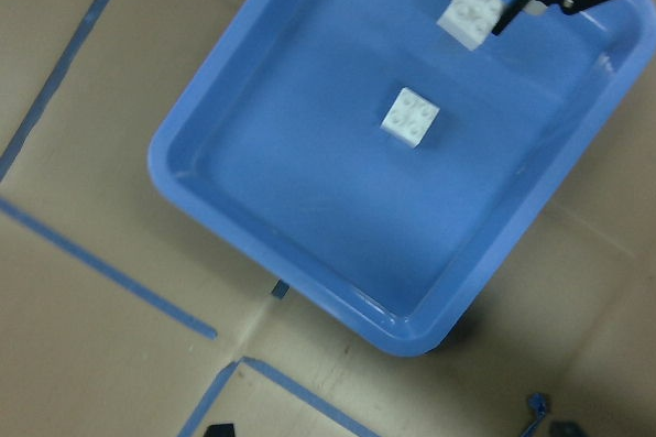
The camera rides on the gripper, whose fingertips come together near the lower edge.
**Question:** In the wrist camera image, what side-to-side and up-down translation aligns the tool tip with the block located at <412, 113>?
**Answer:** Right: 2.9cm / up: 13.1cm.

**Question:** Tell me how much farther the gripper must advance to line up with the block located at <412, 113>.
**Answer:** Roughly 24.4cm.

